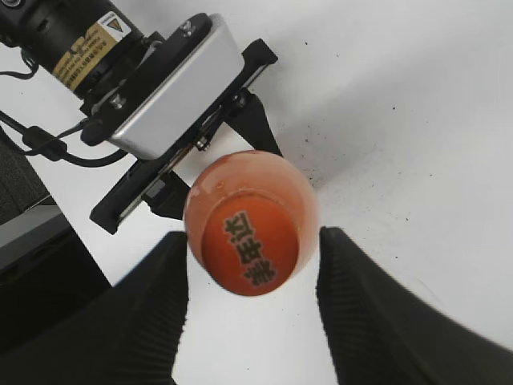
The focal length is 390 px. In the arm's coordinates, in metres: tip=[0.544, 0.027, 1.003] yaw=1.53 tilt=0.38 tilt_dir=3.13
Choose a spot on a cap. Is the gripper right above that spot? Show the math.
Cap: pixel (250, 248)
Where the gripper would land: (254, 260)
Gap right in the image ~ -0.001 m
Gap up in the image ~ 0.005 m
Image right, in the arm's axes = (cos(yaw), sin(yaw)) = (cos(1.53), sin(1.53)) = (0.041, 0.999)
Image up, in the arm's axes = (-sin(yaw), cos(yaw)) = (-0.999, 0.041)
Move = gap right * image right + gap up * image up = -0.001 * (0.041, 0.999) + 0.005 * (-0.999, 0.041) = (-0.005, -0.001) m
New position = tip + move = (0.544, 0.027) + (-0.005, -0.001) = (0.539, 0.026) m
Distance to move = sqrt((-0.005)**2 + (-0.001)**2) = 0.005 m
Lined up (within 0.02 m)? 0.005 < 0.02, so yes
